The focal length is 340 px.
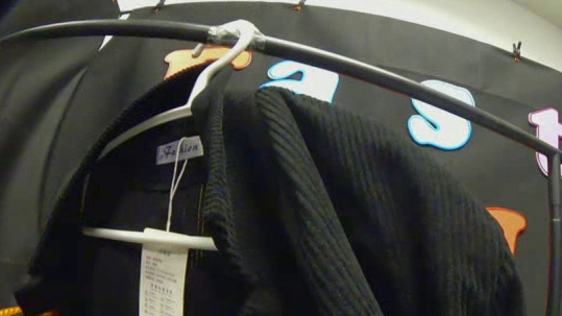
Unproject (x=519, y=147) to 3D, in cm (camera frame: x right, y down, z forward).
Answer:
(71.9, -7.2, 84.3)

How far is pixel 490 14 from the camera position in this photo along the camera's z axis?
1826mm

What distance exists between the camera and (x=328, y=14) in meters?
1.074

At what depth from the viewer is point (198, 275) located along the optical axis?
8.26 inches

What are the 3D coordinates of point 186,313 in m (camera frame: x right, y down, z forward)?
(-0.076, 0.113, 0.207)

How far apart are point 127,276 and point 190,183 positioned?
10.8 centimetres

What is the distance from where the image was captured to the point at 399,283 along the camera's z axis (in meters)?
0.118

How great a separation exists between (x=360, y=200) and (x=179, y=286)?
6.15 inches

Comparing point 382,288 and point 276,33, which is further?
point 276,33

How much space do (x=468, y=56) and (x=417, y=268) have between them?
3.738 ft

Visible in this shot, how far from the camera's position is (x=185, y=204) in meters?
0.236

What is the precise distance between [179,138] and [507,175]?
3.007ft

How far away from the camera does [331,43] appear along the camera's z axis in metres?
1.017

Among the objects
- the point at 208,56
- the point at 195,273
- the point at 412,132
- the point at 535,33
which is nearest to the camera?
the point at 195,273

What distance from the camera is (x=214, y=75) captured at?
0.886ft

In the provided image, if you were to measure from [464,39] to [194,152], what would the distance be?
1156 mm

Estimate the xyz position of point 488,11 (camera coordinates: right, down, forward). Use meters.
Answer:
(1.259, -1.272, 1.830)

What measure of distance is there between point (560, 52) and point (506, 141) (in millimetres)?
1800

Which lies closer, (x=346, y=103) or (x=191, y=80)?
(x=191, y=80)

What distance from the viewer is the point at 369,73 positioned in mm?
299

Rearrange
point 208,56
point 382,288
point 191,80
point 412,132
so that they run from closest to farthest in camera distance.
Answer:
point 382,288 → point 191,80 → point 412,132 → point 208,56

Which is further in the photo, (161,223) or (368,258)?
(161,223)

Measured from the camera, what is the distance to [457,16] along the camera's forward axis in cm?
179.1
